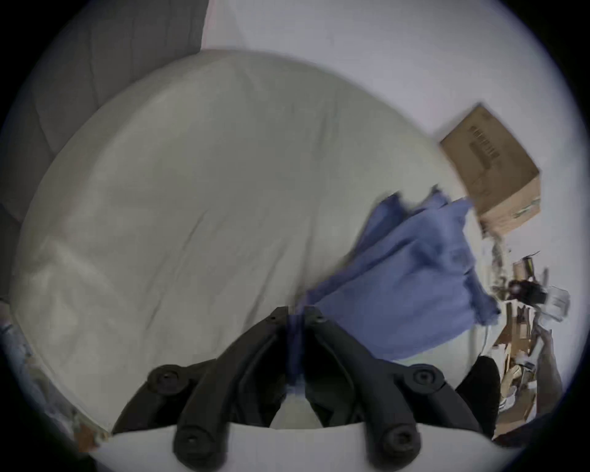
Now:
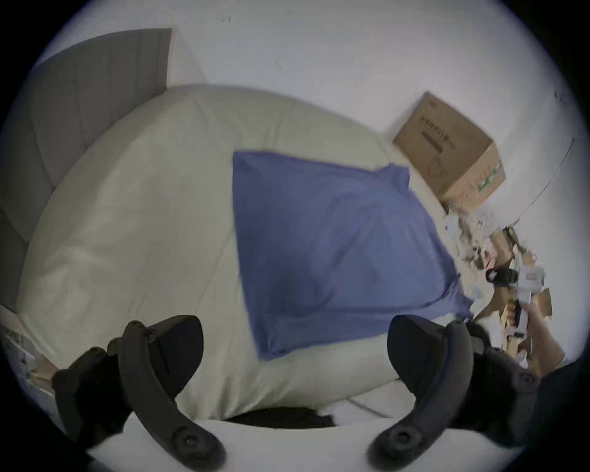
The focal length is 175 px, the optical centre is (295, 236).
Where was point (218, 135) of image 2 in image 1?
[267, 101]
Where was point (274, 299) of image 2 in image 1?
hidden
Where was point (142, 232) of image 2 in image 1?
[145, 235]
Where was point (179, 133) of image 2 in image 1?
[214, 92]
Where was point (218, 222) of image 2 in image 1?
[272, 232]
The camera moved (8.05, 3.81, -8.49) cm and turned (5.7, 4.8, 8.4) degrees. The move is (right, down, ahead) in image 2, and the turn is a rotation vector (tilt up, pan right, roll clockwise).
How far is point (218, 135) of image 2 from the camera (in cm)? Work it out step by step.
Same point in image 1: (267, 101)
Lens distortion: too large to triangulate
Depth by eye ≈ 36.5 cm
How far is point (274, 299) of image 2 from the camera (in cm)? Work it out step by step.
Same point in image 1: hidden, so can't triangulate
Depth by eye ≈ 21.7 cm
